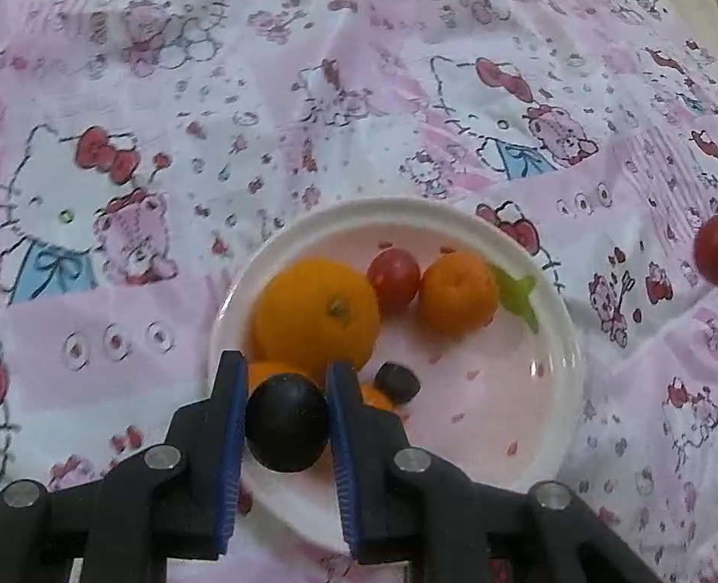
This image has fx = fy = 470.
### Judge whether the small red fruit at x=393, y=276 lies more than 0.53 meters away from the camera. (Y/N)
N

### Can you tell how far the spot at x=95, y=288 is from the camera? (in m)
0.219 meters

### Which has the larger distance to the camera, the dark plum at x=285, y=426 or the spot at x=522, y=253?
the spot at x=522, y=253

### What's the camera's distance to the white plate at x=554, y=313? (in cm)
25.8 centimeters

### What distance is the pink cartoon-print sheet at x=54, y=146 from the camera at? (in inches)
9.8 inches

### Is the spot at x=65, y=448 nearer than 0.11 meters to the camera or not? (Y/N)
N

